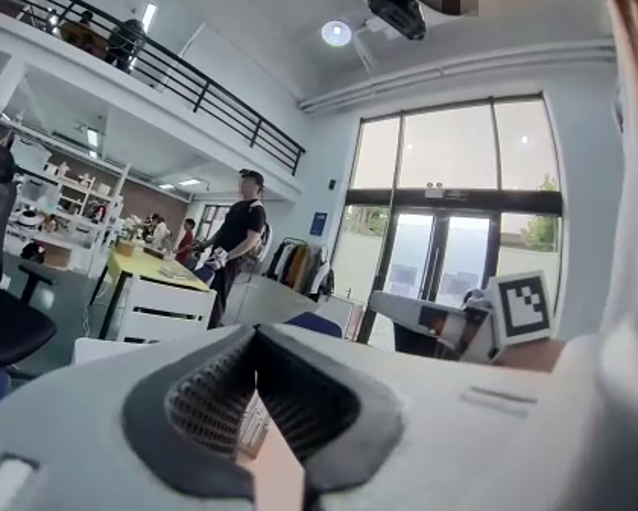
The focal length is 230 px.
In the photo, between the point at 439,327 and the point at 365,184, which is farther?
the point at 365,184

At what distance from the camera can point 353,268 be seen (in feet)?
13.615

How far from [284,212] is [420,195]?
2724 mm

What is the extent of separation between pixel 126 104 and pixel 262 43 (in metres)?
3.260

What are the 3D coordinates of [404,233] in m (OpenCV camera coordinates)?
(1.406, -0.332, 3.812)

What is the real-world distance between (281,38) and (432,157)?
4.048 meters

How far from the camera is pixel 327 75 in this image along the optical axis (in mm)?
4757

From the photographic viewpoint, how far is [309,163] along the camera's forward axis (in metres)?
4.890

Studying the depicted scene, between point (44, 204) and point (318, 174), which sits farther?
point (318, 174)

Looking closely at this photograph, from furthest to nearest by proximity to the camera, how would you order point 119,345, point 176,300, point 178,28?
point 178,28 → point 176,300 → point 119,345

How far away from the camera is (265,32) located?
3.382 metres

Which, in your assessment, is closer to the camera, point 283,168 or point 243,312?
point 243,312

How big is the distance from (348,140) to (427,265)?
2816 millimetres

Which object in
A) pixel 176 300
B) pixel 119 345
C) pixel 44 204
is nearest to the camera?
pixel 119 345

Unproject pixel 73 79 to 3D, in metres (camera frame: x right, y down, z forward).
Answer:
(-2.880, -2.088, 1.228)

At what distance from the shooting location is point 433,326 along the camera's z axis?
0.788 feet

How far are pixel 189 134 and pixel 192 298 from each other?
3034 mm

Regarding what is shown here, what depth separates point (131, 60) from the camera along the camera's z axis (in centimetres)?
189.7

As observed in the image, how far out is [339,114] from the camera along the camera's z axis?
4700mm

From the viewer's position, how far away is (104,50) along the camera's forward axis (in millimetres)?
1565

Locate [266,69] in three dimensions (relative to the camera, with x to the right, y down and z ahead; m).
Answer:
(-0.906, -3.897, 3.783)

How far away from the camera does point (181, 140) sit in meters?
2.674

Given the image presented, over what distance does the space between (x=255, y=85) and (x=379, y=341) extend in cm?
525.5
